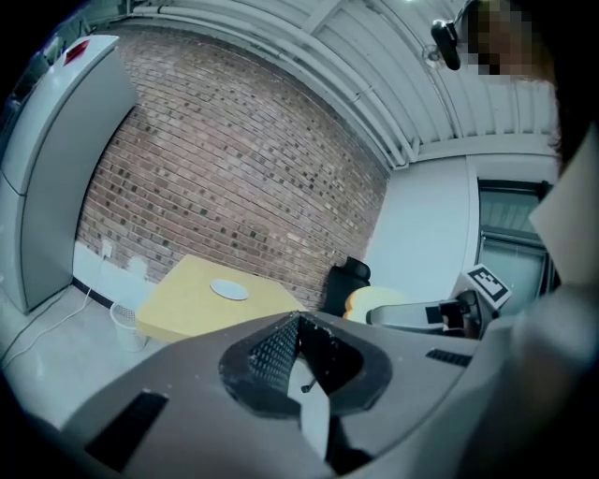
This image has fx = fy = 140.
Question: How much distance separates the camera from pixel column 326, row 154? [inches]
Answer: 49.5 in

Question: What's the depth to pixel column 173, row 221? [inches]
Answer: 30.3 in

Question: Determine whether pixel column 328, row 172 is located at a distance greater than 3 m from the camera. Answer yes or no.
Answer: no

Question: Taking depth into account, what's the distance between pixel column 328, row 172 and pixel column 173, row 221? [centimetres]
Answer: 136.9 cm

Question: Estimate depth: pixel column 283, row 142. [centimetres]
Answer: 105.1 cm

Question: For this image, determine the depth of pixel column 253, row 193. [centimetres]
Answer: 100.4 cm

